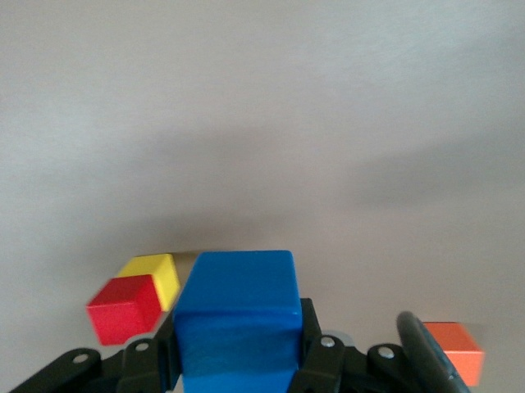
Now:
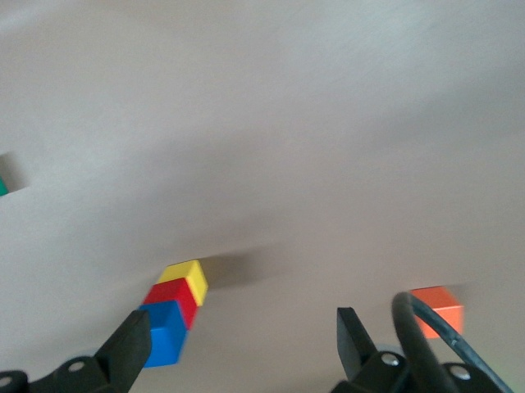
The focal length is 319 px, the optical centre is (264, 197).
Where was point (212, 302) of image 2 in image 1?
hidden
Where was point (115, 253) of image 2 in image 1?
[73, 233]
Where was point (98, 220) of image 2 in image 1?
[56, 190]
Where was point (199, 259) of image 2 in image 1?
[173, 253]
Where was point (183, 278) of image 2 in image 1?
[148, 275]
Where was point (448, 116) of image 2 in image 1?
[502, 118]
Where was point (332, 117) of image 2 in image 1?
[358, 100]
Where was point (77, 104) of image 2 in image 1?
[41, 40]
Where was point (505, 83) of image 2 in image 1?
out of view
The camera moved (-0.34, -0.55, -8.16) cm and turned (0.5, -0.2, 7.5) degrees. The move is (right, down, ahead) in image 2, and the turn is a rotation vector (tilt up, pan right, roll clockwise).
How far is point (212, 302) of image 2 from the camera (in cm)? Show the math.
In image 1: hidden, so can't triangulate
Depth by eye ≈ 49.1 cm
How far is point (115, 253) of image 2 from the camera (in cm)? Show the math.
In image 1: (73, 233)
Lens distortion: small
Corrected for the turn = (73, 233) rotated by (-0.5, 0.2, -7.5) degrees = (81, 260)
Disparity in x = 81 - 115 = -34 px
Pixels from centre = 81 - 264 = -183 px
Depth = (focal length * move right - pixels from centre * move ahead) / disparity = (319 * (-0.34) - (-183) * (-8.16)) / (-34) = (-108.46 - 1493.28) / (-34) = -1601.74 / (-34) = 47.1 cm
